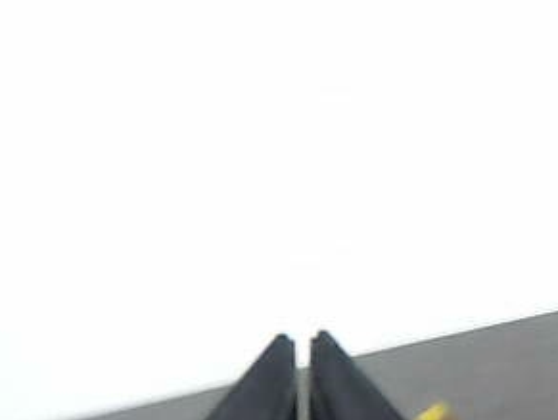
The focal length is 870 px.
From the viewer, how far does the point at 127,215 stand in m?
0.740

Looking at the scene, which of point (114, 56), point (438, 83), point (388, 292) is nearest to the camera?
point (114, 56)

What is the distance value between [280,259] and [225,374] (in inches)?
4.66

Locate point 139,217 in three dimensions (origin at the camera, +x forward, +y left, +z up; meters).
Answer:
(0.741, 0.118, -0.006)

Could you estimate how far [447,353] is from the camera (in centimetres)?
79.5

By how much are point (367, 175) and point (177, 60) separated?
19.4 centimetres

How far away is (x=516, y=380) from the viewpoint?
2.398 ft

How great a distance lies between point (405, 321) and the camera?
0.819 metres

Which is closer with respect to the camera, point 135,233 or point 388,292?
point 135,233

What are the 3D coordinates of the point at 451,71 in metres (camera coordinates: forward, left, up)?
(0.749, -0.151, 0.121)

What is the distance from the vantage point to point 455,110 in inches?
29.94

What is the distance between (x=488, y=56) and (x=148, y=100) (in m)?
0.296

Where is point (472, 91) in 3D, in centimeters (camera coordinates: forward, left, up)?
(75.8, -17.1, 10.5)

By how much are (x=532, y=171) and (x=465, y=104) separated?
94 millimetres

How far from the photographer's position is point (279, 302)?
0.787 m

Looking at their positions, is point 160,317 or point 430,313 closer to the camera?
point 160,317

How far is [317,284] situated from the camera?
0.789 metres

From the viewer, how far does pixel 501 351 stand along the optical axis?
78.2cm

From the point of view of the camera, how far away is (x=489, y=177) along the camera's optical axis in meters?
0.786

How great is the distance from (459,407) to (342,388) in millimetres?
633

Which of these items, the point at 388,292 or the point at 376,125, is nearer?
the point at 376,125

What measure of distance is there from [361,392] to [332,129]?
652mm

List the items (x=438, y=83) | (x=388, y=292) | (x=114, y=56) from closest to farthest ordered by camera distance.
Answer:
(x=114, y=56), (x=438, y=83), (x=388, y=292)
